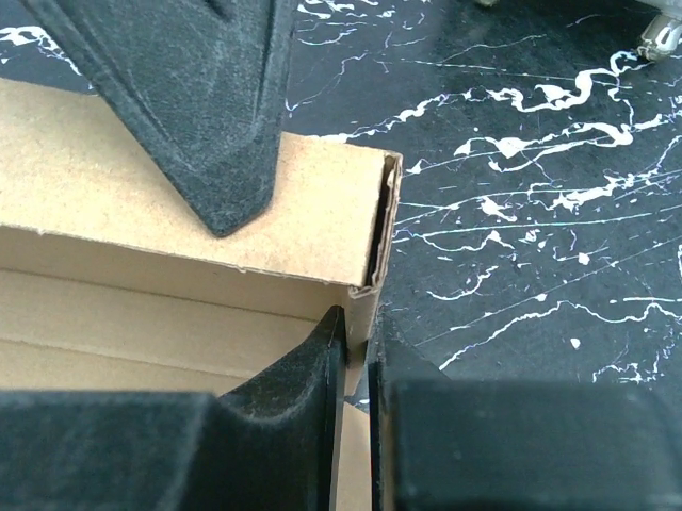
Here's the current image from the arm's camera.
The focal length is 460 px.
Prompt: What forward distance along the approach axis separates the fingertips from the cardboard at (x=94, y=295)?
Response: 3.5 cm

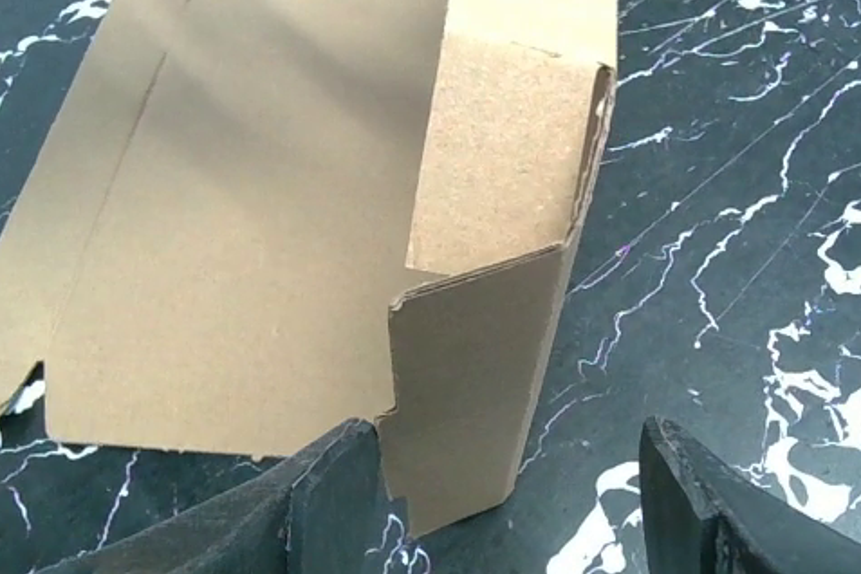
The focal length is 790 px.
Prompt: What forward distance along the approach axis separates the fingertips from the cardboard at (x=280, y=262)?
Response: 11.6 cm

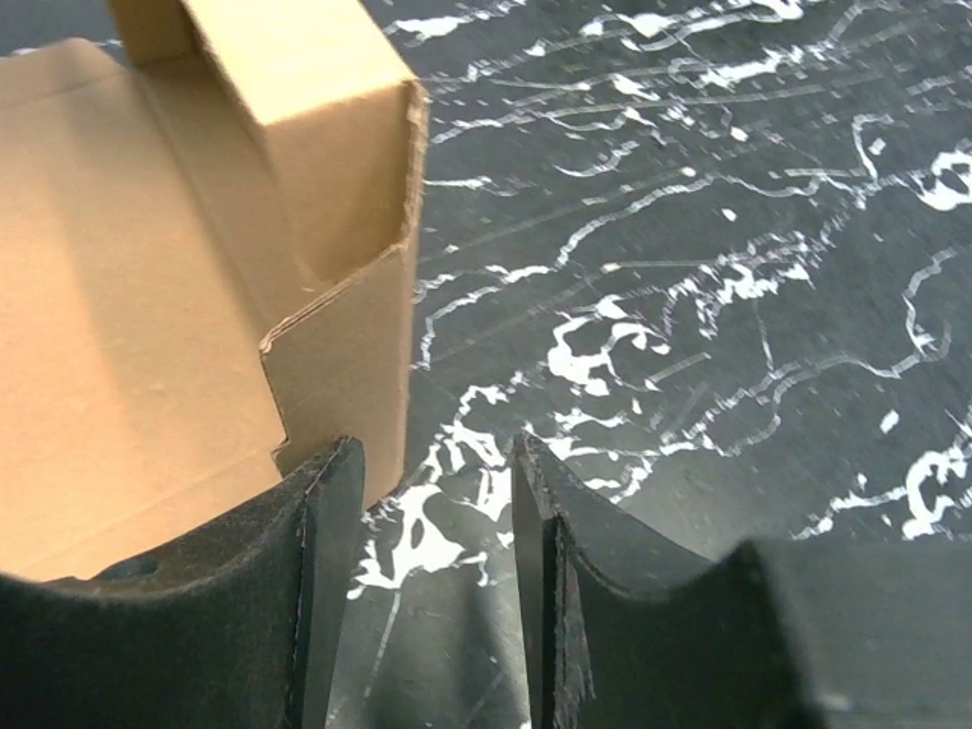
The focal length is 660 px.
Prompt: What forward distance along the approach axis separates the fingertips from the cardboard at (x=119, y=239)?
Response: 12.2 cm

